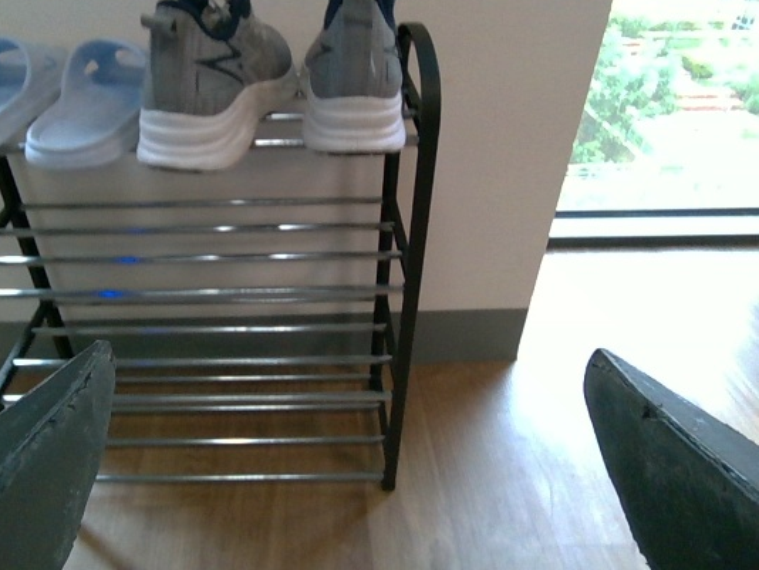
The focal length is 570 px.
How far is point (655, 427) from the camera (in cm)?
8.0
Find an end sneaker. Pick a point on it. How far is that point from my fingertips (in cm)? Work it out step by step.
Where the fingertips would meet: at (348, 362), depth: about 10.0 cm
End sneaker: at (221, 73), depth: about 42.0 cm
Forward = object depth - fingertip depth = 42.0 - 10.0 = 32.0 cm
Right of the fingertips: about -7.0 cm
Down from the fingertips: about -14.3 cm
Total distance = sqrt(forward^2 + right^2 + down^2) = sqrt(32.0^2 + (-7.0)^2 + (-14.3)^2) = 35.7 cm
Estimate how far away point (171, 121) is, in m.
0.428
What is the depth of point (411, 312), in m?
0.565
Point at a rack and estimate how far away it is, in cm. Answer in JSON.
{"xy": [270, 384], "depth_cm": 83.5}
